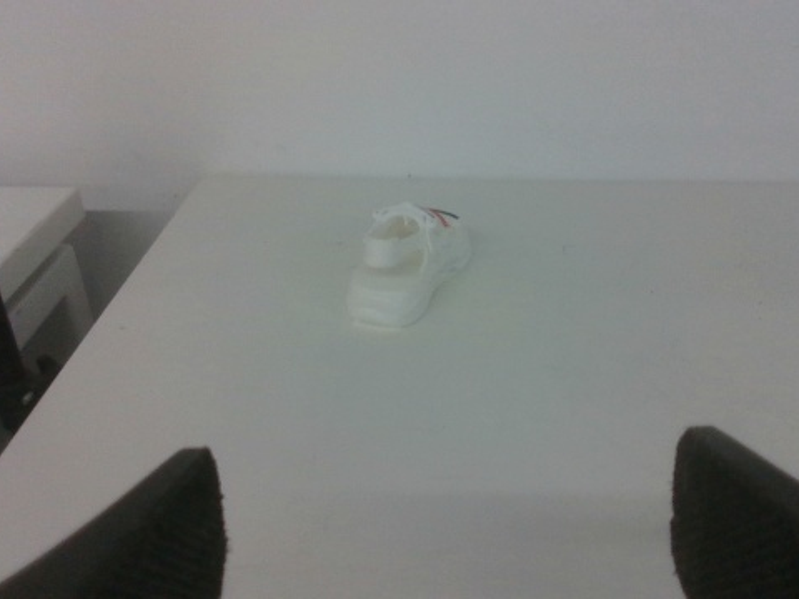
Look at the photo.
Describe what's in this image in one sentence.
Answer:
A white shoe with red and dark stripes sits on a plain white table in front of a pale wall, with dark gripper fingers at the bottom corners.
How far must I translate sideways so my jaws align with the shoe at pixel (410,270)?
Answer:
15 mm to the left
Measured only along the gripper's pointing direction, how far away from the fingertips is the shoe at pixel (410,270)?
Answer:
347 mm
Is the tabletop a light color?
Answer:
Yes, it's whitish.
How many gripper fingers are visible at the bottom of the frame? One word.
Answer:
Two
